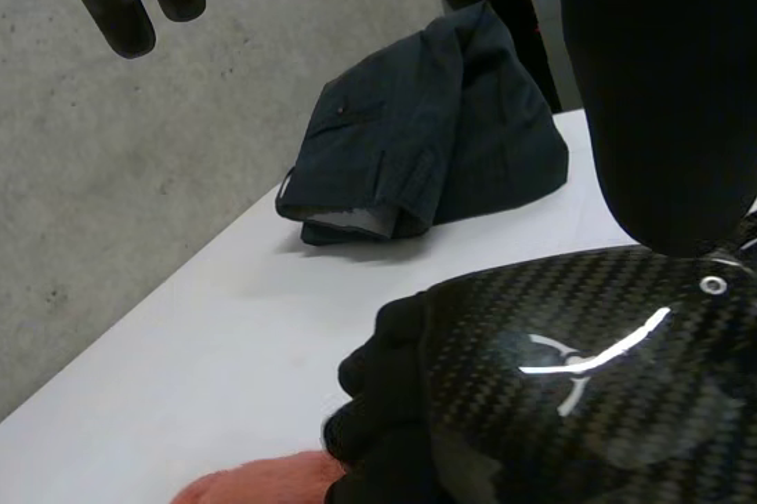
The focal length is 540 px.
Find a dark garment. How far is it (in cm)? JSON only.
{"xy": [426, 138], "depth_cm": 50.0}
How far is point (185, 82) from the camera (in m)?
0.833
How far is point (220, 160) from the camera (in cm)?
86.7
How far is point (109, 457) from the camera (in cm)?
42.3
